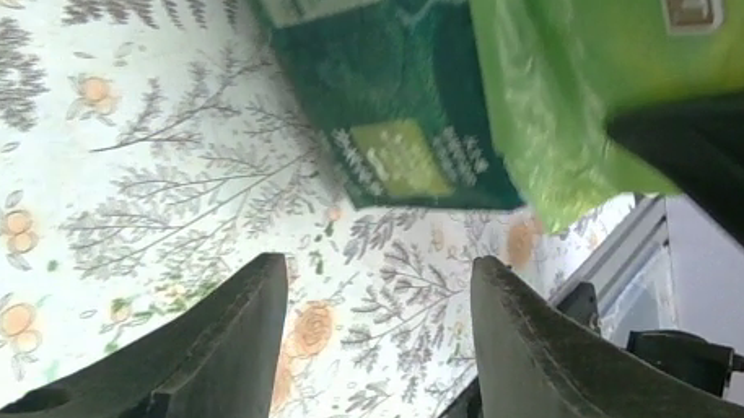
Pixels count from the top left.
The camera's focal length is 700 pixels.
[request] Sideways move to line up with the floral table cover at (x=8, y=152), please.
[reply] Something like 14.0 centimeters to the left.
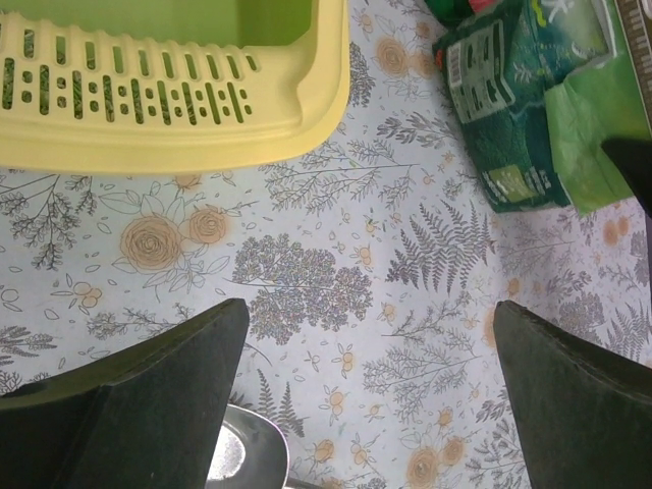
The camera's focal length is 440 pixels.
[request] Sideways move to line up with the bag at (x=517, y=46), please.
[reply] Something like 12.3 centimeters to the right.
